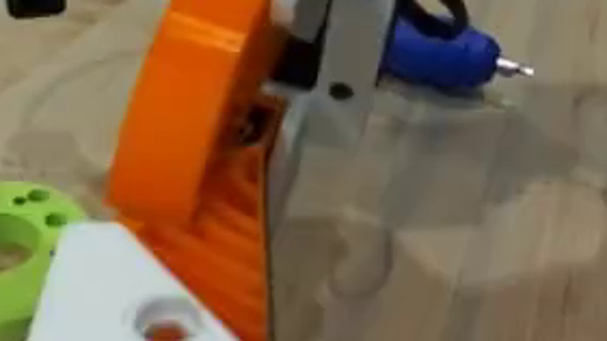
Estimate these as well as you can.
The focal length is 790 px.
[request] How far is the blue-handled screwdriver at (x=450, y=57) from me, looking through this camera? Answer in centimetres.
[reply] 51.5
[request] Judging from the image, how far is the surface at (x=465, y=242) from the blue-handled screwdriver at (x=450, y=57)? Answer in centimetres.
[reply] 14.6
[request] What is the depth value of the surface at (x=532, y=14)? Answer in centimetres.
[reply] 66.5
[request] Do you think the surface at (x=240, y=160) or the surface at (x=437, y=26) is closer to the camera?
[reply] surface at (x=240, y=160)
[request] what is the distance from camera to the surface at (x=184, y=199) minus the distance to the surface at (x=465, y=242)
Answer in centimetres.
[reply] -31.2
